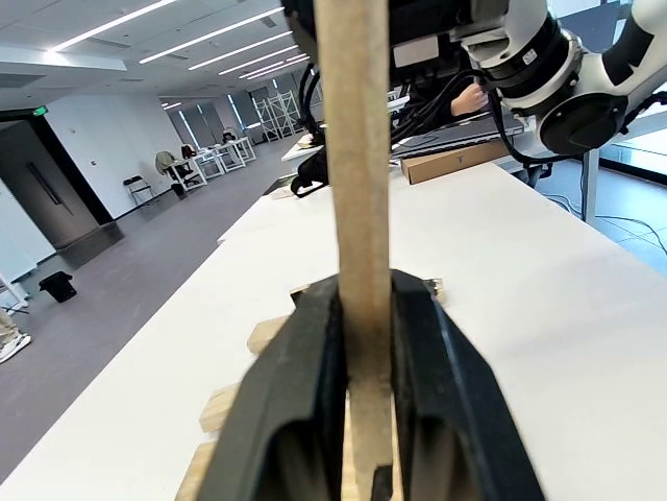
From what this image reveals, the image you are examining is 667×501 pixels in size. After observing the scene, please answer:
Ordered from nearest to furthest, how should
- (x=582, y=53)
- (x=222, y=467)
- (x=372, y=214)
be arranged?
(x=222, y=467) → (x=372, y=214) → (x=582, y=53)

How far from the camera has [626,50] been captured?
0.27 meters

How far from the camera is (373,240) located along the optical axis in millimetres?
70

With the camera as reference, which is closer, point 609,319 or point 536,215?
point 609,319

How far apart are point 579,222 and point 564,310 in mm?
172

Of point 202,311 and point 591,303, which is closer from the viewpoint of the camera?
point 591,303

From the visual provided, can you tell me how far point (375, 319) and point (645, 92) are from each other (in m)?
0.37

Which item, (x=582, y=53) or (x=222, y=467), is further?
(x=582, y=53)

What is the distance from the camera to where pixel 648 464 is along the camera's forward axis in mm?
173

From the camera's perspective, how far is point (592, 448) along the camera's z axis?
0.626ft

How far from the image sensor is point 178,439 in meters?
0.30

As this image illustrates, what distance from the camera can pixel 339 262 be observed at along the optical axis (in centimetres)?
7.2

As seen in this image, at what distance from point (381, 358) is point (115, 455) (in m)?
0.36

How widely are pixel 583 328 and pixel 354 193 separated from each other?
0.29 meters

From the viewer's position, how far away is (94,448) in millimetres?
320

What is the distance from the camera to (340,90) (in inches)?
2.42

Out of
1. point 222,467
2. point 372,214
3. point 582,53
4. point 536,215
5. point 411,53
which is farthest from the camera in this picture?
point 536,215

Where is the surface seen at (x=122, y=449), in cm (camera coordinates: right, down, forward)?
(-22.5, 17.9, 30.9)

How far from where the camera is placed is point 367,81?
61 millimetres

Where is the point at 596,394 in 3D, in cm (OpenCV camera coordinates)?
(16.8, 8.7, 21.6)

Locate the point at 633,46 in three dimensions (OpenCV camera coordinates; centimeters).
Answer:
(24.4, -19.1, 26.5)

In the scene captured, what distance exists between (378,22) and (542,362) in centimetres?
27.1

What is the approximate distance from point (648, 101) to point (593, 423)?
301mm
